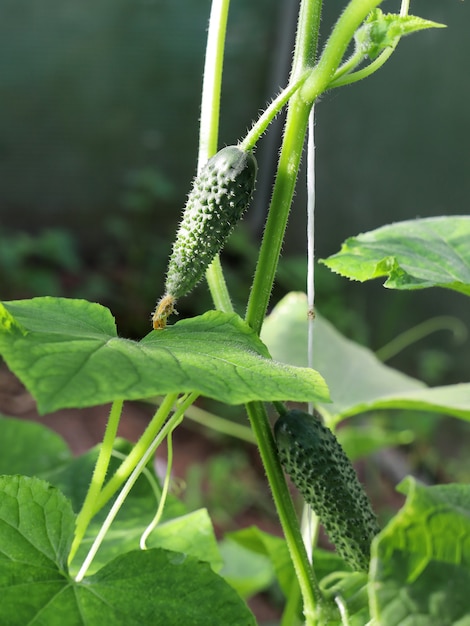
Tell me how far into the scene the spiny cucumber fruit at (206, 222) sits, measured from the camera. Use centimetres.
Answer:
Roughly 48.2 centimetres.
